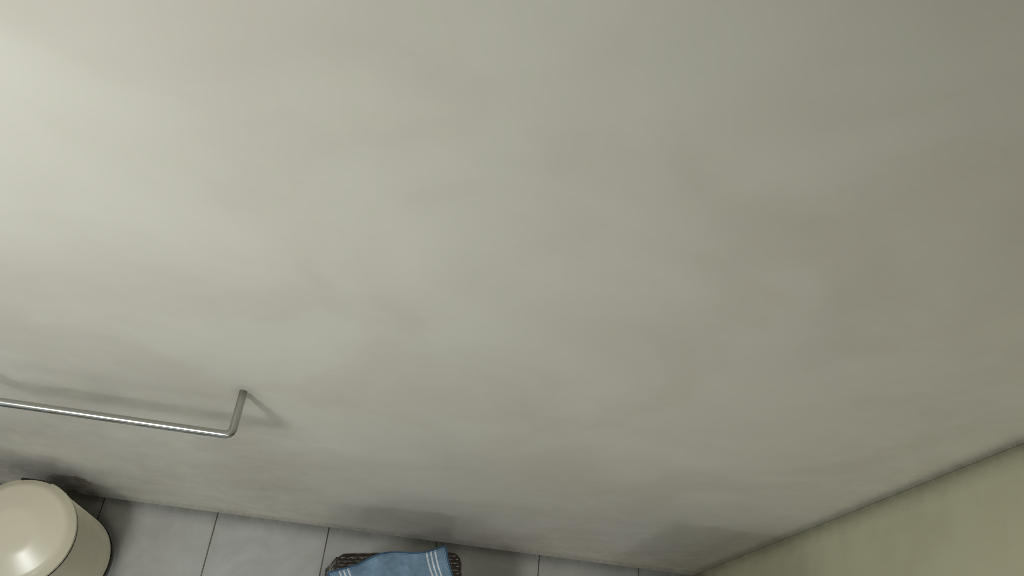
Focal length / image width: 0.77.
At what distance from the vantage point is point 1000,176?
710mm

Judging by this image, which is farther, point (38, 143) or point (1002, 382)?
point (1002, 382)

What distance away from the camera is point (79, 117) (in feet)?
2.48

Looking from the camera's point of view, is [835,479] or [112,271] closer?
[112,271]

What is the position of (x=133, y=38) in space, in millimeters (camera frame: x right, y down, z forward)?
(-315, -208, 658)

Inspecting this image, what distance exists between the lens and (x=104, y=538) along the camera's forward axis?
2091mm

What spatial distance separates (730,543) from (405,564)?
82.4cm

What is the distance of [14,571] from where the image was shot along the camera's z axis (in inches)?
69.39

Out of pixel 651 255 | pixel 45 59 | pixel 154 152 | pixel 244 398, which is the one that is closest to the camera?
pixel 45 59

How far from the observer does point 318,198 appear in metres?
0.84

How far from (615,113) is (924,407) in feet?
2.56

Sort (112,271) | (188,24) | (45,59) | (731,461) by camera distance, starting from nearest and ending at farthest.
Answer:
(188,24)
(45,59)
(112,271)
(731,461)

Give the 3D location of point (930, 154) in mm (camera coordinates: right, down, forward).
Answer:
(367, -117, 693)

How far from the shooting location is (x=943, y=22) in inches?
22.47

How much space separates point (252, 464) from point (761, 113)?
1.47 meters

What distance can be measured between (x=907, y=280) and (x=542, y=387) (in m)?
0.56

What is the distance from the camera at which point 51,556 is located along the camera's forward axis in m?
1.79

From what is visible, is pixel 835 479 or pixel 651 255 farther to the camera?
pixel 835 479

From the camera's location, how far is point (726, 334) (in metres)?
1.02

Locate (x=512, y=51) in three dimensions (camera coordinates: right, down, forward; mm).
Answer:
(0, -189, 633)

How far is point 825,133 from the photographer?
682mm

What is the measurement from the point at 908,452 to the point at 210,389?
1200 millimetres

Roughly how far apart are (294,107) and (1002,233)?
694 mm
